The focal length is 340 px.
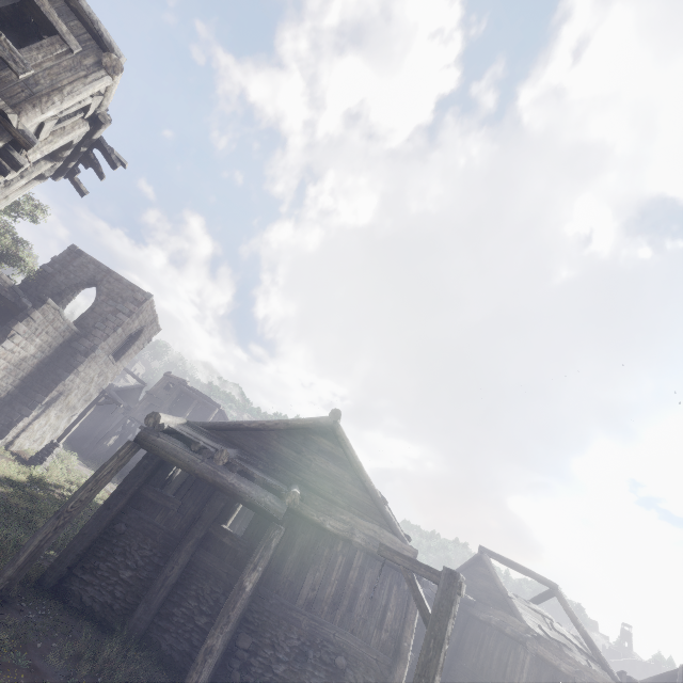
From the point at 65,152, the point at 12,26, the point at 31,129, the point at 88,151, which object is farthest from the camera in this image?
the point at 88,151

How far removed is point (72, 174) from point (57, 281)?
1352 cm

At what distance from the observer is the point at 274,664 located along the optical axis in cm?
923

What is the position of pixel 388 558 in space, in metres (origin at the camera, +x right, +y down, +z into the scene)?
(0.86, 3.92, 6.17)

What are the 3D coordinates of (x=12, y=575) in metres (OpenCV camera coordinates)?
(-7.15, 5.09, 7.41)

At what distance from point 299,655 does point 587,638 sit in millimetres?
17544

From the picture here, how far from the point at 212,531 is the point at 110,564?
9.02 ft

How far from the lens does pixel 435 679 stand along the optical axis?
4.84m

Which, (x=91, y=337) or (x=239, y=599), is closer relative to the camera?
(x=239, y=599)

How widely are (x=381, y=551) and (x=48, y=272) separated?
1015 inches

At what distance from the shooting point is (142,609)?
29.5 ft

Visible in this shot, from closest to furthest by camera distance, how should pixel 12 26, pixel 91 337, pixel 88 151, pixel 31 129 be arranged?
pixel 31 129 < pixel 12 26 < pixel 88 151 < pixel 91 337

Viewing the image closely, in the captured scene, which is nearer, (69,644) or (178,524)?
(69,644)

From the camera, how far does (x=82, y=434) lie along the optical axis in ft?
111

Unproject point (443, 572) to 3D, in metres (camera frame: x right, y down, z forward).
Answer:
(1.67, 3.78, 5.59)

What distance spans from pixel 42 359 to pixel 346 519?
63.0 feet

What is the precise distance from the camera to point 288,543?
35.0 feet

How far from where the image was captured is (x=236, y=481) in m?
9.20

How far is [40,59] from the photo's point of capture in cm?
643

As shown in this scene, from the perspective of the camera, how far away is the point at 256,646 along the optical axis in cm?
933

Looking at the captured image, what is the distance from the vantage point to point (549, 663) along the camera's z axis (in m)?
15.2

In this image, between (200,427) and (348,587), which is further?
(200,427)

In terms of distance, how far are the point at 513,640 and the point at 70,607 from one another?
18215 millimetres
